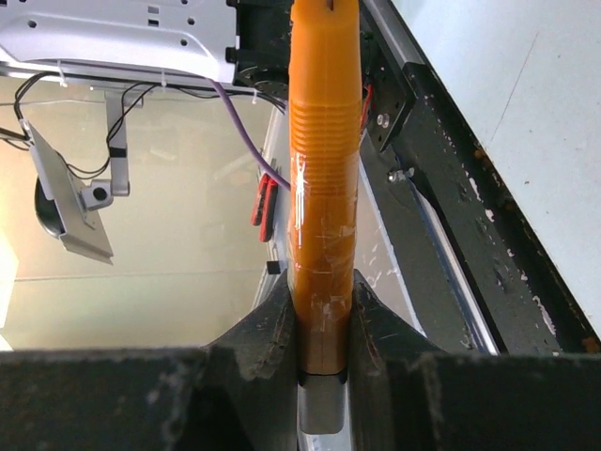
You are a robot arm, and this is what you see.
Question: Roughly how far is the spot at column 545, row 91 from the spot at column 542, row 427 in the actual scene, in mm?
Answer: Measured in 3D, the distance from the spot at column 545, row 91 to the spot at column 542, row 427 is 250 millimeters.

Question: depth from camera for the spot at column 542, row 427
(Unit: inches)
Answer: The camera sees the spot at column 542, row 427 at a depth of 1.2 inches.

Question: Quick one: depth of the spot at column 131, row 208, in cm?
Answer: The z-distance from the camera to the spot at column 131, row 208 is 138.6 centimeters.

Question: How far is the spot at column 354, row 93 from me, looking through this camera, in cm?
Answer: Looking through the camera, the spot at column 354, row 93 is about 8.7 centimeters away.

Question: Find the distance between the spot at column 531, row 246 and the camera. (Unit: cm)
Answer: The distance between the lens and the spot at column 531, row 246 is 23.9 centimeters.

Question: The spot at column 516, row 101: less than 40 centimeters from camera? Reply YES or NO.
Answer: YES.

